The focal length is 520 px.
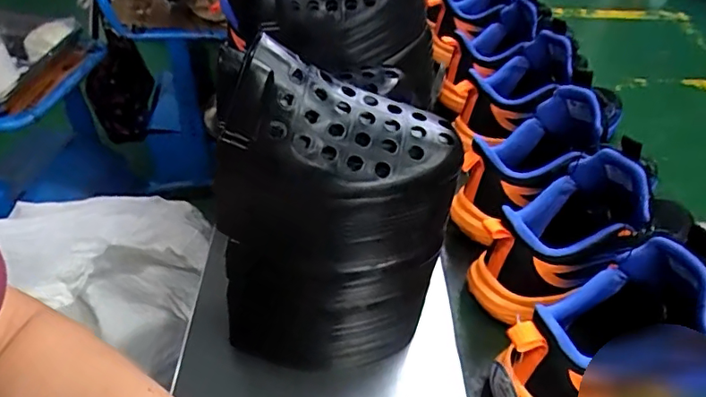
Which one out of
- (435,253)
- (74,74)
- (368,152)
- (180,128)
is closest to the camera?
(368,152)

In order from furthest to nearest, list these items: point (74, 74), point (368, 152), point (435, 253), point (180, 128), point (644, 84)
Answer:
point (180, 128)
point (74, 74)
point (644, 84)
point (435, 253)
point (368, 152)

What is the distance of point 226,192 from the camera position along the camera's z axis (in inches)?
13.45

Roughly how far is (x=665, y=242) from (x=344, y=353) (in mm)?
253

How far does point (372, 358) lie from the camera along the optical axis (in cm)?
43.4

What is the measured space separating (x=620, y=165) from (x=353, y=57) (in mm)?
261

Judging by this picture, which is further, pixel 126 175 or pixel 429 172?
pixel 126 175

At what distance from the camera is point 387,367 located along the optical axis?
440 mm

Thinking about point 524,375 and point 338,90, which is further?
point 524,375

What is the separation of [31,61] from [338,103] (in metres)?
1.118

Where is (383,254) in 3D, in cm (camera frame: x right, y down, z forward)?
(2.1, 3.9, 35.6)

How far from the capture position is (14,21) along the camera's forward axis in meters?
1.327

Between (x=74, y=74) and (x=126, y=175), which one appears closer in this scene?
(x=74, y=74)

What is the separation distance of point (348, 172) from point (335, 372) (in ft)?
0.636

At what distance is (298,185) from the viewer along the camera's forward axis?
0.327m

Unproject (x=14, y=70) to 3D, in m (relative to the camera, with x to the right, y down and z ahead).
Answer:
(-0.738, -0.279, 1.127)

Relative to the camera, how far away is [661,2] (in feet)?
4.260

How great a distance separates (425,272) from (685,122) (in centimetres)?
71.7

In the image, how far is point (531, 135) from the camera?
0.592 m

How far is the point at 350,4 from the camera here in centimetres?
46.8

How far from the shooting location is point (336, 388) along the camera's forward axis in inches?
17.05

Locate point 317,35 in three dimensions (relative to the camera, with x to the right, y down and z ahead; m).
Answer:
(-0.033, -0.153, 0.483)

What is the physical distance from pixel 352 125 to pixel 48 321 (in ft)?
0.673
